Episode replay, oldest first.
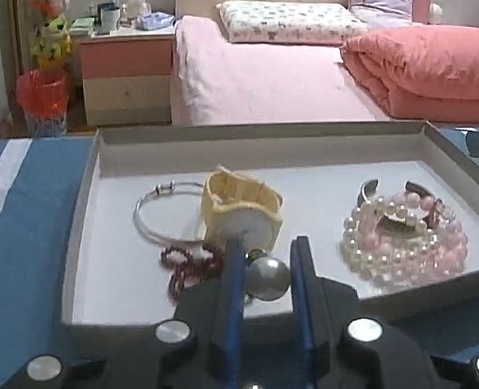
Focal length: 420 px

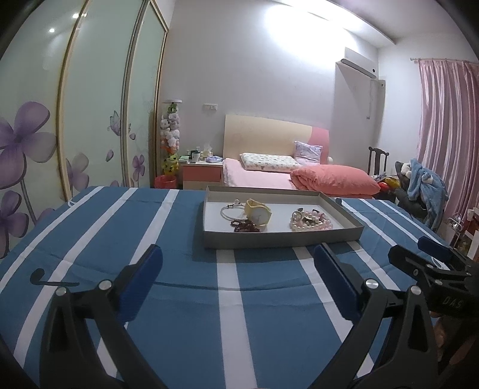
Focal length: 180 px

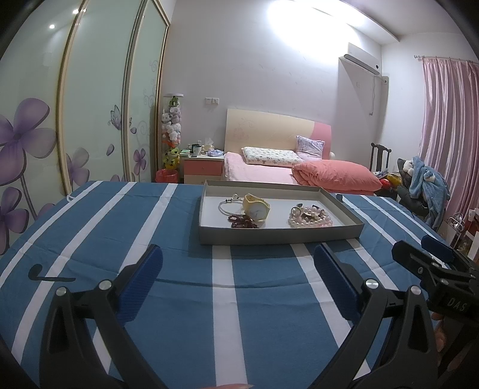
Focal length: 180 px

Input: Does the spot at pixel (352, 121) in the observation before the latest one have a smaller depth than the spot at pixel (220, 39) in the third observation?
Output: No.
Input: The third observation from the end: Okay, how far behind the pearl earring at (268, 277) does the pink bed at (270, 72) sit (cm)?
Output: 129.9
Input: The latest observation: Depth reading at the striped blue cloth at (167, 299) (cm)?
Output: 17.4
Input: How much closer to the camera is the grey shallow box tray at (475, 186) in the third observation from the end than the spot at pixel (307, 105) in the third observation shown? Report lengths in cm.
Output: 176.7
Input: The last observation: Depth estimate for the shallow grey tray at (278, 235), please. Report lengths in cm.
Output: 27.9
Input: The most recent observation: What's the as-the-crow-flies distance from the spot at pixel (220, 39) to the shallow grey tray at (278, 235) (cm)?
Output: 240.6
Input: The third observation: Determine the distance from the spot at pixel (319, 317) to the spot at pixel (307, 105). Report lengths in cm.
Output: 246.9
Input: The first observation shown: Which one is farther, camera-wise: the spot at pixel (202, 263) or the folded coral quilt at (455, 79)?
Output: folded coral quilt at (455, 79)
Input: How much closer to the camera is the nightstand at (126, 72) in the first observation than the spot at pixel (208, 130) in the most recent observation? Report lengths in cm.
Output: 32.1
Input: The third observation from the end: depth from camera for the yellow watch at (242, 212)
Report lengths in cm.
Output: 25.4
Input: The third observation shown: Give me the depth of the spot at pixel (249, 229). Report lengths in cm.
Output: 26.8
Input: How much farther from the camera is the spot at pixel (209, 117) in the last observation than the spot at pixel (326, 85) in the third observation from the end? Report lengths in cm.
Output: 69.2
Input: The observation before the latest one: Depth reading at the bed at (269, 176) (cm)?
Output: 172.2
